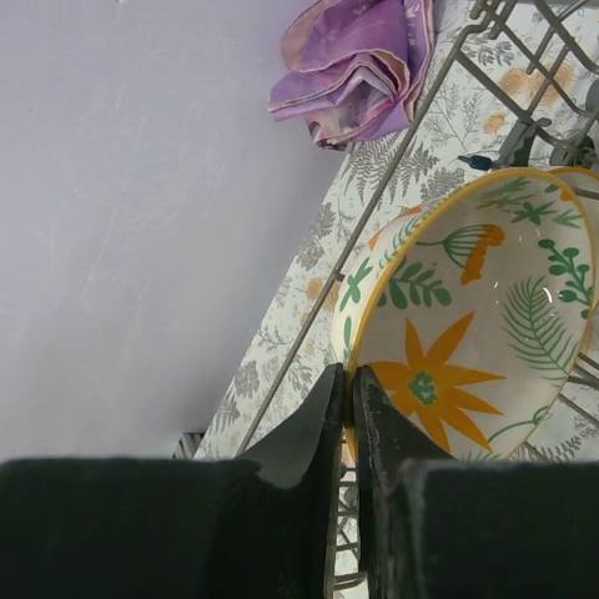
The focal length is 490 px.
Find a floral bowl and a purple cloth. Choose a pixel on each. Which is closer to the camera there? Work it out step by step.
Floral bowl: pixel (466, 302), depth ≈ 19.8 cm
Purple cloth: pixel (355, 55), depth ≈ 51.8 cm
Compare the depths: 19.8 < 51.8
Closer to the camera: floral bowl
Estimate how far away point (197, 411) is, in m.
0.788
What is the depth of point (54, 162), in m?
0.516
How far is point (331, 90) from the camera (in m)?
0.534
